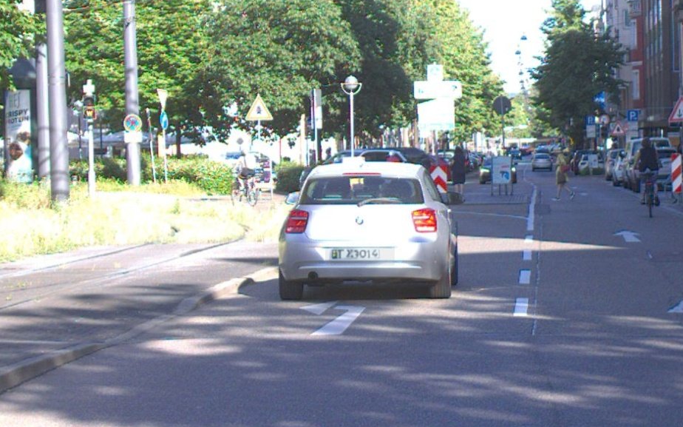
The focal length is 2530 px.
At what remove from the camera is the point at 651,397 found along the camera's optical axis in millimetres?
15769

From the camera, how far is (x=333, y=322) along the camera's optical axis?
73.1ft

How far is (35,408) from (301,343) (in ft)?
17.5

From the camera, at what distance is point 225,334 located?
844 inches

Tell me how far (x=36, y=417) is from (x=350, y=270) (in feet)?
34.0

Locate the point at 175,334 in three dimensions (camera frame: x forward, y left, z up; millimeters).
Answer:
(21541, 1413, -1016)

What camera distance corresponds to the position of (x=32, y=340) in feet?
66.0

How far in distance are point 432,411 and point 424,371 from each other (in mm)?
2486

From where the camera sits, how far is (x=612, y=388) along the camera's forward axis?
1638 centimetres

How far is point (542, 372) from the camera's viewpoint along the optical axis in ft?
57.6

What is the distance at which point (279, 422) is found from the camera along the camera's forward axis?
1443cm

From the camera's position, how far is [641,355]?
18695 mm

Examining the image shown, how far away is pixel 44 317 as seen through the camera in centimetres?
2327

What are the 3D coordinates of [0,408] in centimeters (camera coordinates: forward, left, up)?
(1528, 206, -117)

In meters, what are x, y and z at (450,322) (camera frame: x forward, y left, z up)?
(22.14, -0.95, -0.94)
